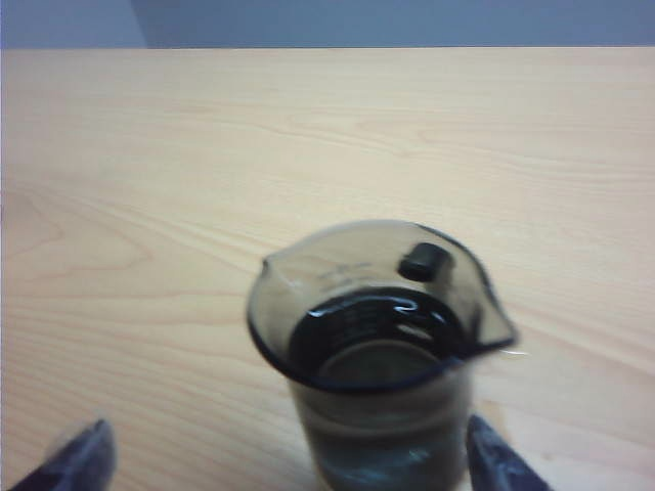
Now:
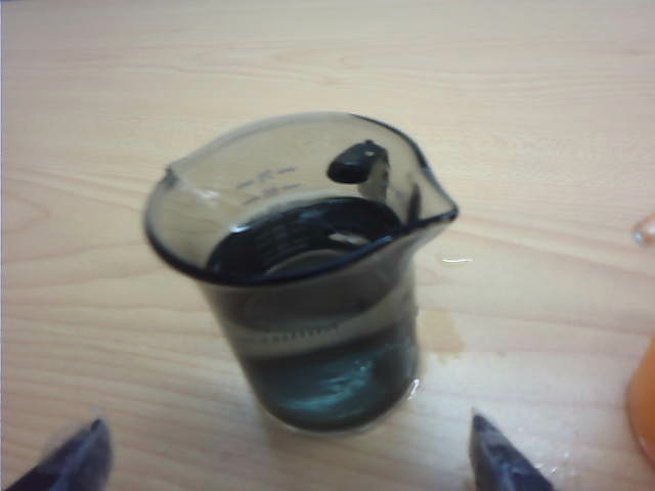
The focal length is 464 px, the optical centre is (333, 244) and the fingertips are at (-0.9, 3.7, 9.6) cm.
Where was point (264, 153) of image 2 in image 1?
[343, 248]
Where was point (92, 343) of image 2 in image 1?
[177, 383]
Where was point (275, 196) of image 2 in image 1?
[350, 285]
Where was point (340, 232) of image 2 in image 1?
[406, 324]
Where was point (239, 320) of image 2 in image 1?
[314, 408]
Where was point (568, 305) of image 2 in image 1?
[619, 416]
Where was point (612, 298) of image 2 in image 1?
out of view
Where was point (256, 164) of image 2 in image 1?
[337, 258]
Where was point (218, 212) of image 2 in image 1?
[299, 297]
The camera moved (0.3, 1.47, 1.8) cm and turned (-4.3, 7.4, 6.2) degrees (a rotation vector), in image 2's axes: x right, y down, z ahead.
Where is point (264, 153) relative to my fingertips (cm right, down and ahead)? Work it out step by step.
Match in image 1: (343, 248)
Lens distortion: small
With the camera's turn undone = (343, 248) rotated by (4.3, -7.4, -6.2) degrees = (281, 215)
Disparity in y = 215 - 153 = 62 px
Pixels from centre = 215 - 244 = -29 px
Depth = (focal length × move down - pixels from centre × move ahead) / disparity = (464 × 1.47 - (-29) × 1.8) / 62 = (682.08 - (-52.2)) / 62 = 734.28 / 62 = 11.8 cm
Right of the camera = (x - centre x) × depth / focal length = (264 - 333) × 11.8 / 464 = -1.8 cm
Down from the camera = (y - centre y) × depth / focal length = (153 - 244) × 11.8 / 464 = -2.3 cm
From the fingertips = (right, down, depth) - fingertips = (-1.8, -2.3, 11.8) - (-0.9, 3.7, 9.6) = (-0.9, -6.0, 2.2) cm
Between the fingers? no
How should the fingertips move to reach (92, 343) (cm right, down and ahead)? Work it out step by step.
Match in image 1: (177, 383)
Lens distortion: small
With the camera's turn undone = (177, 383) rotated by (4.3, -7.4, -6.2) degrees = (126, 372)
Disparity in x = 126 - 92 = 34 px
Pixels from centre = 126 - 333 = -207 px
Depth = (focal length × move right - pixels from centre × move ahead) / disparity = (464 × 0.3 - (-207) × 1.8) / 34 = (139.2 - (-372.6)) / 34 = 511.8 / 34 = 15.1 cm
Right of the camera = (x - centre x) × depth / focal length = (92 - 333) × 15.1 / 464 = -7.8 cm
Down from the camera = (y - centre y) × depth / focal length = (343 - 244) × 15.1 / 464 = 3.2 cm
From the fingertips = (right, down, depth) - fingertips = (-7.8, 3.2, 15.1) - (-0.9, 3.7, 9.6) = (-6.9, -0.5, 5.5) cm
Between the fingers? no
